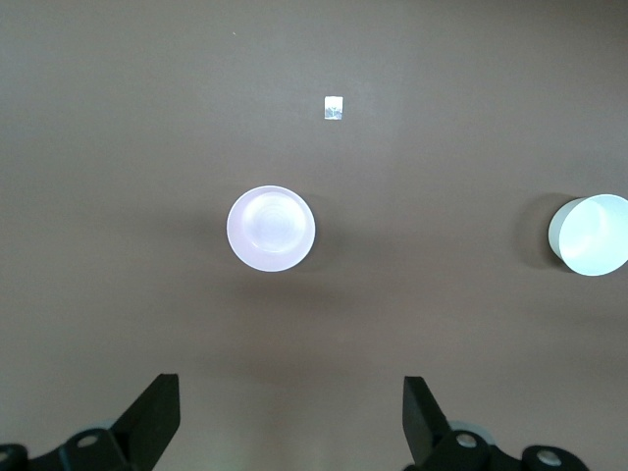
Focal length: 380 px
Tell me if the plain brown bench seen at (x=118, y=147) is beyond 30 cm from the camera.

yes

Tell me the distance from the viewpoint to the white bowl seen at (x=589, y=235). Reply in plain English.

The white bowl seen at (x=589, y=235) appears at a camera distance of 57.9 cm.

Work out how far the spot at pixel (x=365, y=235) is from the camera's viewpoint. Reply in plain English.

The spot at pixel (x=365, y=235) appears at a camera distance of 56.7 cm.

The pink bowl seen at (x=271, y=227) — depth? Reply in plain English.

Along the camera's viewing axis, the pink bowl seen at (x=271, y=227) is 55.1 cm out.

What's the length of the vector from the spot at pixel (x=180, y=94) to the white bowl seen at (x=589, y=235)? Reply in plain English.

The actual distance between the spot at pixel (x=180, y=94) and the white bowl seen at (x=589, y=235) is close to 63.5 cm.

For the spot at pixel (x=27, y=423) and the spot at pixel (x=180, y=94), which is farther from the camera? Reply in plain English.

Of the spot at pixel (x=27, y=423) and the spot at pixel (x=180, y=94), the one sitting further away is the spot at pixel (x=27, y=423).

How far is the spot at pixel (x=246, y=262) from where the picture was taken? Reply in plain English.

From where the picture was taken, the spot at pixel (x=246, y=262) is about 55.3 cm away.

